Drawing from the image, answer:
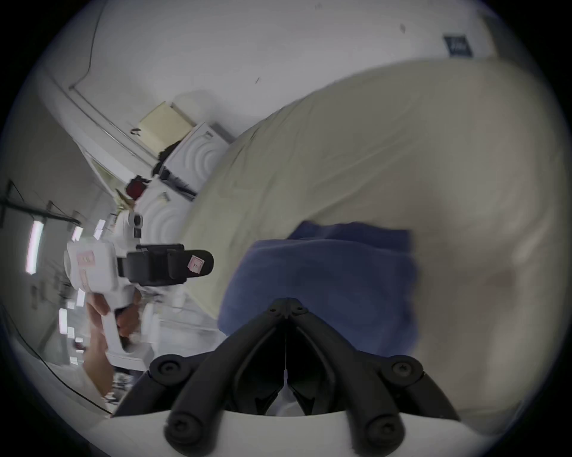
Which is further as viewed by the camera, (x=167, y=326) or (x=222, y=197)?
(x=167, y=326)

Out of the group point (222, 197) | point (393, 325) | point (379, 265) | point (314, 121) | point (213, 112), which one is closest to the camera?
point (393, 325)

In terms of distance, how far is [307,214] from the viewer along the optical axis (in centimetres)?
28.0

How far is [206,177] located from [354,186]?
1256 millimetres

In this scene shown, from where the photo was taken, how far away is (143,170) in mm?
1425

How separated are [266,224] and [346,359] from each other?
11.99 inches

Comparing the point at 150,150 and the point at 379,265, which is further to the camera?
the point at 150,150

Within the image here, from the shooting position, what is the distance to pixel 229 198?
549 mm

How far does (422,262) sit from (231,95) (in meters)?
1.495

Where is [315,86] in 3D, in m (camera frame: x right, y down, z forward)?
(0.181, -0.892, 0.799)

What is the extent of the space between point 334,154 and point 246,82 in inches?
44.11

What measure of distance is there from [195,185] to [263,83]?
895 millimetres

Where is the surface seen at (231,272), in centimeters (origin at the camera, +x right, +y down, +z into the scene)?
(-11.6, 9.4, 34.1)

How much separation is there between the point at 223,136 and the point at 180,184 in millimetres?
699

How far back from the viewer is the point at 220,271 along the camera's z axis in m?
0.372

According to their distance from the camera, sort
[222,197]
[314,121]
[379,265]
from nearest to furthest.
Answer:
1. [379,265]
2. [314,121]
3. [222,197]

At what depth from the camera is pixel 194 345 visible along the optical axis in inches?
38.44

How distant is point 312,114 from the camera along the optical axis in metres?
0.516

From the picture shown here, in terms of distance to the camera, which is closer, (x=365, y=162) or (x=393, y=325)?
(x=393, y=325)

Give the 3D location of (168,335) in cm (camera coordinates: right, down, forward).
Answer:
(-82.2, 74.7, 83.9)

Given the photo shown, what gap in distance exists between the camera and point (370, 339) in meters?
0.130

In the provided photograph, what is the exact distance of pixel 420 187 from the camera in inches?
6.73

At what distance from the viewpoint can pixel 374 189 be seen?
21.8 cm
